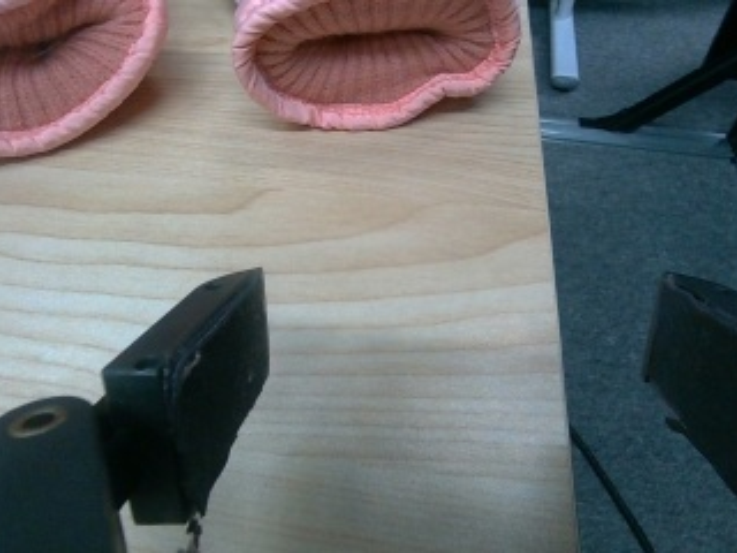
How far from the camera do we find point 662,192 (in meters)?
1.006

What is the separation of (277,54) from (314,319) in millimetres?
90

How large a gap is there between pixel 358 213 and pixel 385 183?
0.055 ft

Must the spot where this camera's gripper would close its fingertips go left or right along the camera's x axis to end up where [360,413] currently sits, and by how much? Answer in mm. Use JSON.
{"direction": "left", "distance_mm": 19}

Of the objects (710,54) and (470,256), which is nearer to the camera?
(470,256)

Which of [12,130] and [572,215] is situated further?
[572,215]

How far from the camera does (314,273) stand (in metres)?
0.148

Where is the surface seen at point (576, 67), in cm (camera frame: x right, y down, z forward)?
(53.5, -53.5, 124.1)

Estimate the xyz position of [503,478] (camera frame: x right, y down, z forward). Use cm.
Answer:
(3.0, 4.5, 10.9)

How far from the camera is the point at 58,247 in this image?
6.22 inches

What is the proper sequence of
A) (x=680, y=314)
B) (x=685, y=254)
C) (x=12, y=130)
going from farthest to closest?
(x=685, y=254) > (x=12, y=130) > (x=680, y=314)

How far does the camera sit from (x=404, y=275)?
0.479 feet

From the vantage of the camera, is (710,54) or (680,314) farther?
(710,54)

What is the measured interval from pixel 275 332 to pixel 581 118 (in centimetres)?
122.0

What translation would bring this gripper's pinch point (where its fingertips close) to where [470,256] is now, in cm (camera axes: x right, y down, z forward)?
(1.3, -1.2, 3.8)

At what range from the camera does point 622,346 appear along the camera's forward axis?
786mm

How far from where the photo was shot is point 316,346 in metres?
0.132

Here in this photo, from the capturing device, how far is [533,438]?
0.114 m

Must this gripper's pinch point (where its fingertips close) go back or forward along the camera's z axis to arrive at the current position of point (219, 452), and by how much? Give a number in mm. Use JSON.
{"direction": "back", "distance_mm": 34}

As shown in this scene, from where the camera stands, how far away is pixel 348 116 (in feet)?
0.603

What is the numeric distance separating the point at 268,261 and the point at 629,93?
1.360m

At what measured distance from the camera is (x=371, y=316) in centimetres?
13.7

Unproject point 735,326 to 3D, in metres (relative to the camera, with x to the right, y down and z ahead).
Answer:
(0.054, 0.007, 0.070)

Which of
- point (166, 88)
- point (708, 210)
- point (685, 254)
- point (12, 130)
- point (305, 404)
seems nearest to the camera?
point (305, 404)

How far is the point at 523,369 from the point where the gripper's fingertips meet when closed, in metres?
0.031

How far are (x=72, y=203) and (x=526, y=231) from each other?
0.147 metres

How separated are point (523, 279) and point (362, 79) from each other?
0.094 m
